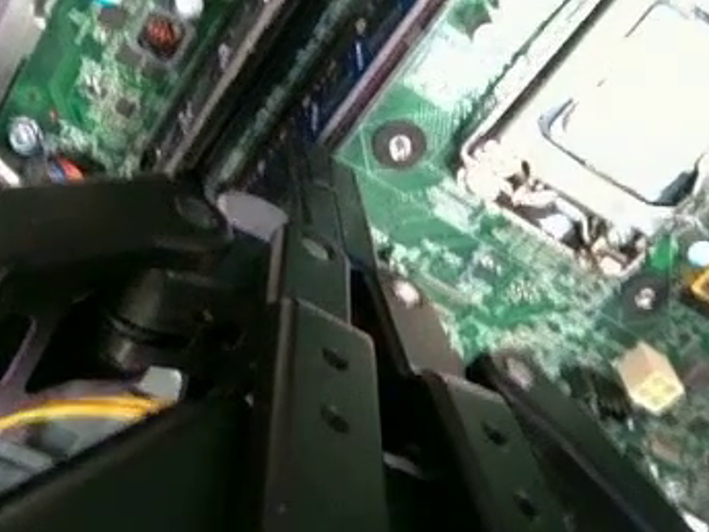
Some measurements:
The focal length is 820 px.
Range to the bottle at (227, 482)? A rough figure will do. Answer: not in the image
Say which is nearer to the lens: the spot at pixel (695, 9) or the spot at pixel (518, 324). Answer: the spot at pixel (695, 9)
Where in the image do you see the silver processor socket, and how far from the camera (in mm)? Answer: (650, 100), 179mm
